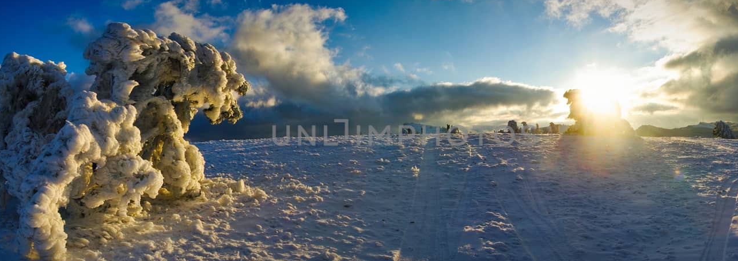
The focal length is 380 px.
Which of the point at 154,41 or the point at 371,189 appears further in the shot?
the point at 371,189

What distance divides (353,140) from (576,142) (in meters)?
13.5

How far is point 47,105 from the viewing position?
1057 centimetres

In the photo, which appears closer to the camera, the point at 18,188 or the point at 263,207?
the point at 18,188

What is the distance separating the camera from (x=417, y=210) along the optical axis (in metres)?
12.1

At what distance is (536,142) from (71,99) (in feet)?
69.7

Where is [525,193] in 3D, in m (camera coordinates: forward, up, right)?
(13.38, -2.29, 5.73)

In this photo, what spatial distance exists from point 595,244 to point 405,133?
17.8m

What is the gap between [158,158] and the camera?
473 inches

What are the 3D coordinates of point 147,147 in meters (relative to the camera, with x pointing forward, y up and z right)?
(11.75, -0.51, -6.37)

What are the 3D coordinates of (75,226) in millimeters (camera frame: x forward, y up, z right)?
(9192, -2166, -6530)

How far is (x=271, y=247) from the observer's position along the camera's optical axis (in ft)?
29.9

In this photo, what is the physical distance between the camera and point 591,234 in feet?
31.9

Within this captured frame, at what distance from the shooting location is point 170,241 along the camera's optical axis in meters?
8.94

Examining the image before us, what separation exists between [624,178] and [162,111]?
16.8 metres

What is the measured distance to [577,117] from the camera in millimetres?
28565

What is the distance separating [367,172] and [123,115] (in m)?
9.44

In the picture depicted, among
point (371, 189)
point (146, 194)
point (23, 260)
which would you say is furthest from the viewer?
point (371, 189)

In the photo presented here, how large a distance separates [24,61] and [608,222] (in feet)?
53.3

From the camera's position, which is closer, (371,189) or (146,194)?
(146,194)

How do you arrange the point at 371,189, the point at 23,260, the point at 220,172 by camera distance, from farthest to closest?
1. the point at 220,172
2. the point at 371,189
3. the point at 23,260

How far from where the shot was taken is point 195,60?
1187cm

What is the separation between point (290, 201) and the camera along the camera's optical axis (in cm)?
1249
